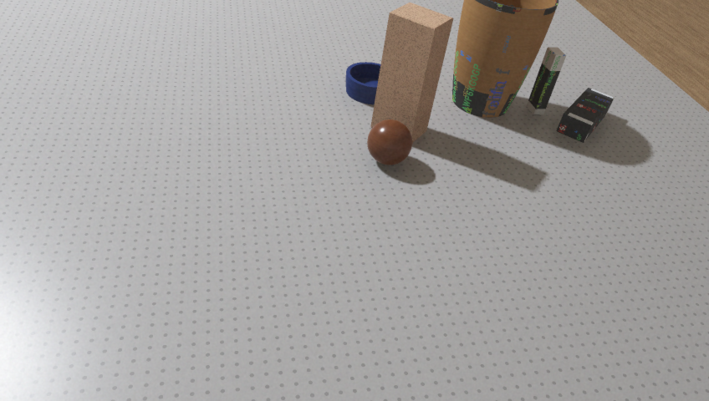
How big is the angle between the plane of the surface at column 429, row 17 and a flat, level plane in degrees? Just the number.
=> 0
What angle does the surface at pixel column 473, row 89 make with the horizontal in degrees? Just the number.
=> 80
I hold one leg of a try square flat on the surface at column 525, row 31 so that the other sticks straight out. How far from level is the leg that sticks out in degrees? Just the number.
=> 3
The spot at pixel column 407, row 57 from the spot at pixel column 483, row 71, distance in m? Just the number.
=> 0.11
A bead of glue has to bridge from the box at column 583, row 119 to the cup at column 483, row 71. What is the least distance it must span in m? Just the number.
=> 0.05
